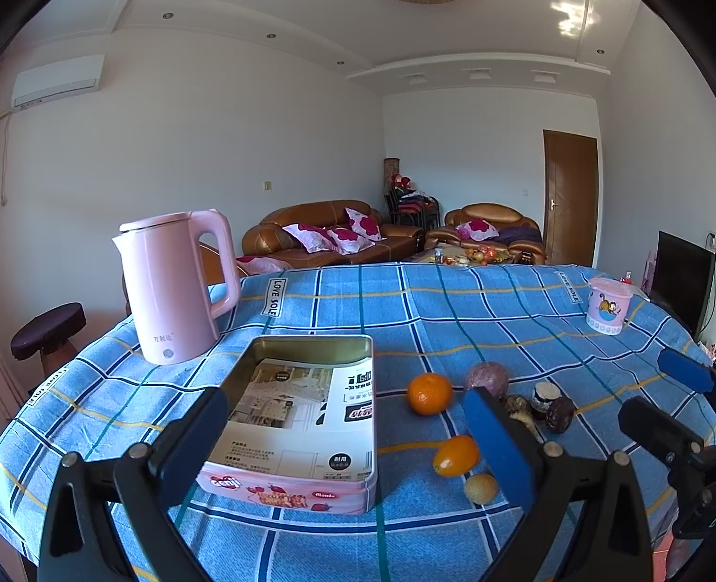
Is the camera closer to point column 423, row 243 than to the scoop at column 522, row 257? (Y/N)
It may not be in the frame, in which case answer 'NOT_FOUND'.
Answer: NOT_FOUND
